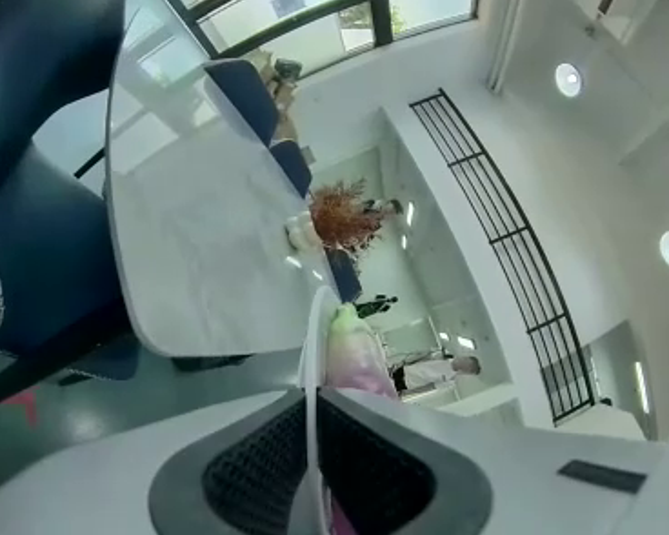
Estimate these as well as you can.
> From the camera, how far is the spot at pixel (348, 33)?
359.1 cm
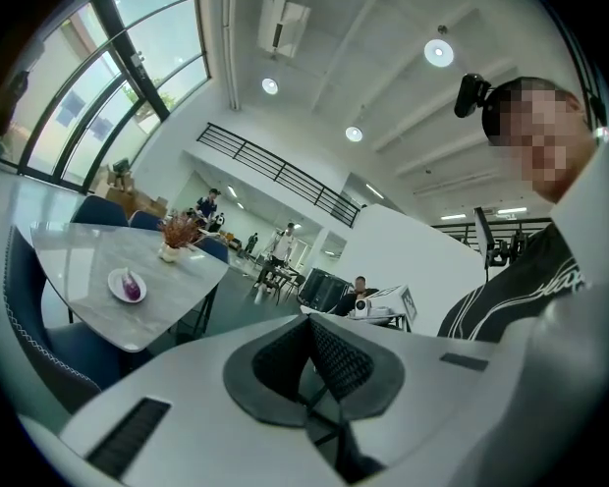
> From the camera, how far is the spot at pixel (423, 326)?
175.4 cm
